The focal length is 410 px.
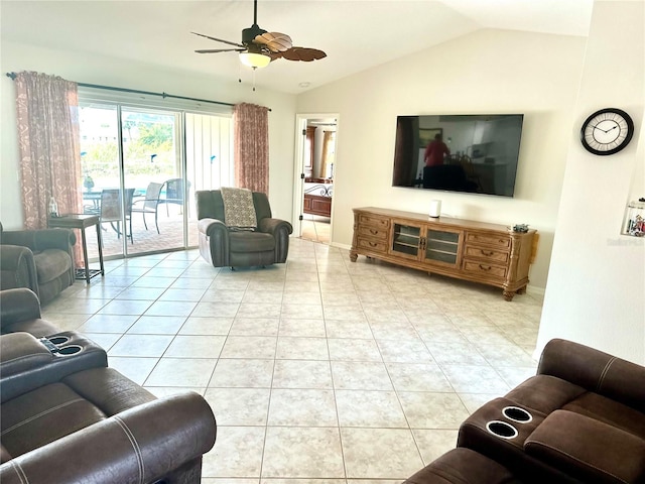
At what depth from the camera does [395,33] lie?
463cm

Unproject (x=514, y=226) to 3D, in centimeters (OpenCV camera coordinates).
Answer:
(207, -17, 439)

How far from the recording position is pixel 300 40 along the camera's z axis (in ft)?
15.0

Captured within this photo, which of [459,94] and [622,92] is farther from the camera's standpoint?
[459,94]

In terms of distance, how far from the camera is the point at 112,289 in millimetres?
4176

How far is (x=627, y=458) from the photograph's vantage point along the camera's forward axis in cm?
124

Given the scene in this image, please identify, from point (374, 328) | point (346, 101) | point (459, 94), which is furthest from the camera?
point (346, 101)

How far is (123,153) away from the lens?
202 inches

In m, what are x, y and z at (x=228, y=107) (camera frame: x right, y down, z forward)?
(-1.38, -1.98, 6.00)

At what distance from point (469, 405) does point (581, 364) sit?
2.54ft

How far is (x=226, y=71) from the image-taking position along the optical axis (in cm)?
552

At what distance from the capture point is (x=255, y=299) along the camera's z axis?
4.04 meters

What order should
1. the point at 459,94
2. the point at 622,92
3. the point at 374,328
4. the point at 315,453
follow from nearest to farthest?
the point at 315,453 < the point at 622,92 < the point at 374,328 < the point at 459,94

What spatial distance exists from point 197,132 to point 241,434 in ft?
15.7

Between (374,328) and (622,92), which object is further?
(374,328)

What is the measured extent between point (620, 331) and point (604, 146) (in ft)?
3.80

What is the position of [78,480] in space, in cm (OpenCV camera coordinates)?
(-57, 55, 95)

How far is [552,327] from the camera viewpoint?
291 centimetres

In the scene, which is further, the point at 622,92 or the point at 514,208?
the point at 514,208

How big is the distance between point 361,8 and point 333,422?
3.69 metres

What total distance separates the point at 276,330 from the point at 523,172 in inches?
129

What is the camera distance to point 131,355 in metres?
2.85

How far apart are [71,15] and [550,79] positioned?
4.72 metres
